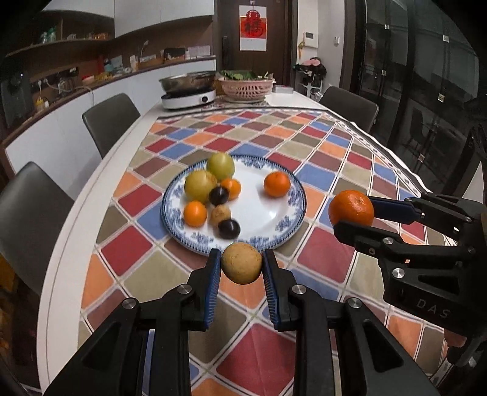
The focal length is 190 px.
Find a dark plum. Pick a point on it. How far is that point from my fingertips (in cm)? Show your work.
Where the fingertips would meet: pixel (241, 255), depth ≈ 13.1 cm
Dark plum: pixel (229, 228), depth ≈ 21.9 cm
Forward = object depth - fingertip depth = 21.9 - 13.1 = 8.8 cm
Right of the fingertips ≈ -1.4 cm
Down from the fingertips ≈ -0.9 cm
Distance = √(forward² + right² + down²) = √(8.8² + (-1.4)² + (-0.9)²) = 9.0 cm
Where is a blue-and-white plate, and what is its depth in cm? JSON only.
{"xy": [268, 220], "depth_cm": 25.1}
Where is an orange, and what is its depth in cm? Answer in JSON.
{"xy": [350, 205], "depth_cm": 12.2}
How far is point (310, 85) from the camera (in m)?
1.693
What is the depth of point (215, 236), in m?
0.228
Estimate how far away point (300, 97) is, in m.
0.871
